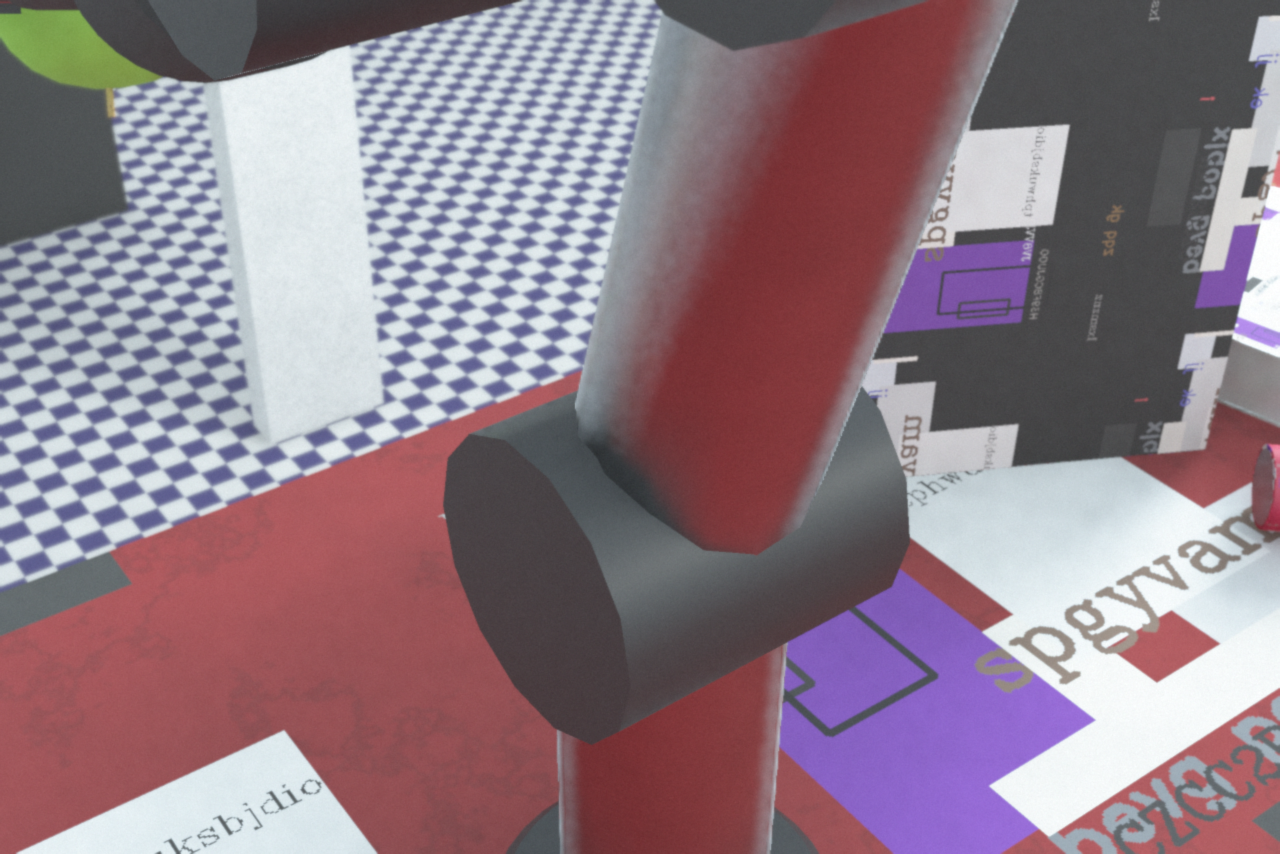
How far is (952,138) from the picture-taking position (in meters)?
0.28

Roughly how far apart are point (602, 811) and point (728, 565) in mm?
92

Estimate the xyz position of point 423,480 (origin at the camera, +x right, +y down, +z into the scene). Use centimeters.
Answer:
(-8.6, 2.1, 67.2)

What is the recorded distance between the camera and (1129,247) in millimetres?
629

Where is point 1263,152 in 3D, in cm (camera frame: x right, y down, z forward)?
(22.8, -10.0, 61.5)

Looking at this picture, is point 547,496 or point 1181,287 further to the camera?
point 1181,287

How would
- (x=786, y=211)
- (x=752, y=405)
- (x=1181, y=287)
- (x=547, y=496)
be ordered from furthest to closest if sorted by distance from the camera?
(x=1181, y=287), (x=547, y=496), (x=752, y=405), (x=786, y=211)

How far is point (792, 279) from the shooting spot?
291 mm

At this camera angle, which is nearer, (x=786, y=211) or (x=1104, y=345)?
(x=786, y=211)

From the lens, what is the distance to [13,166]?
8.267ft

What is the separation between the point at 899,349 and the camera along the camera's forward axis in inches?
25.16

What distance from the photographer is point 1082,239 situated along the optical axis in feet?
2.05

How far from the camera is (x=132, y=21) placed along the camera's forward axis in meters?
0.43

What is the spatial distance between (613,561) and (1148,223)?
36.1cm

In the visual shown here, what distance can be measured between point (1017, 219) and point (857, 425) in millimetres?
269

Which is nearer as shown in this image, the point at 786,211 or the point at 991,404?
the point at 786,211

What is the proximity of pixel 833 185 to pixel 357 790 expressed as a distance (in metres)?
0.33

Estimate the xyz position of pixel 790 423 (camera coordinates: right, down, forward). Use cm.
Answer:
(2.9, -0.1, 32.2)

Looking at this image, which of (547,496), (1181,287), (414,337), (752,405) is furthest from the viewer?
(414,337)

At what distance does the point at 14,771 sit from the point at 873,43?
41.0 cm

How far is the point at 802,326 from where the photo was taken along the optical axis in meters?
0.30

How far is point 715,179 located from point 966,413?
39.9 centimetres

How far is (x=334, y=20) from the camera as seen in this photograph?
33.9 cm
